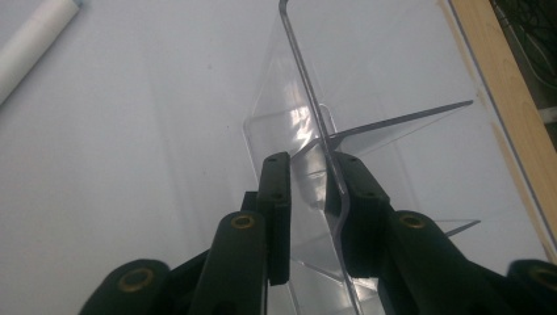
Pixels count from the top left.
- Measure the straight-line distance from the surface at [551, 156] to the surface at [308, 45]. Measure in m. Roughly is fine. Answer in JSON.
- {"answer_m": 0.27}
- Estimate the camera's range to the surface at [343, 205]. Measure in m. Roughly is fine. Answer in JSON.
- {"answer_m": 0.08}
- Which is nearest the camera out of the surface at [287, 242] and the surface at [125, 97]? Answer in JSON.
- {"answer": "surface at [287, 242]"}
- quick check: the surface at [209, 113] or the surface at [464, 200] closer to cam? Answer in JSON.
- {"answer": "surface at [209, 113]"}
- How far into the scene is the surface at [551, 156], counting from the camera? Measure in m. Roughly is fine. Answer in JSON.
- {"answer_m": 0.27}
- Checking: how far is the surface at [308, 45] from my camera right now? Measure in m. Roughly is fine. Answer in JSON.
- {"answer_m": 0.20}
